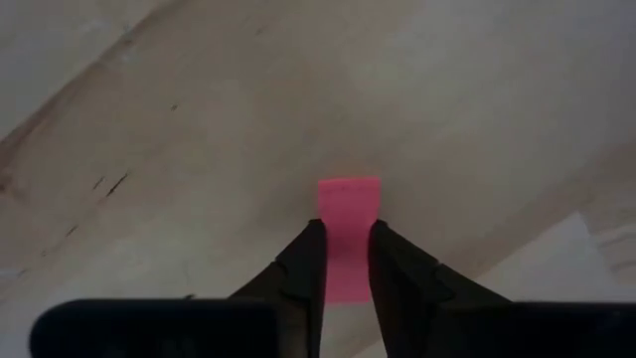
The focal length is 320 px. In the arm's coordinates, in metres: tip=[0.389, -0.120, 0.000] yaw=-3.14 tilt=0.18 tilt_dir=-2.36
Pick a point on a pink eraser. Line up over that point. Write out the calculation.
Pink eraser: pixel (348, 195)
Going straight down, the gripper lands at: (349, 237)
Error right in the picture ≈ -0.002 m
Error up in the picture ≈ 0.016 m
Picture right, in the arm's axes = (cos(yaw), sin(yaw)) = (cos(-3.14), sin(-3.14)) = (-1.000, -0.002)
Picture up, in the arm's axes = (-sin(yaw), cos(yaw)) = (0.002, -1.000)
Move = error right · picture right + error up · picture up = -0.002 · (-1.000, -0.002) + 0.016 · (0.002, -1.000) = (0.002, -0.016) m
Target = tip + move = (0.389, -0.120) + (0.002, -0.016) = (0.391, -0.136) m
Distance to move = √(0.002² + (-0.016)²) = 0.016 m
Lined up already (within 0.02 m)? 0.016 < 0.02, so yes
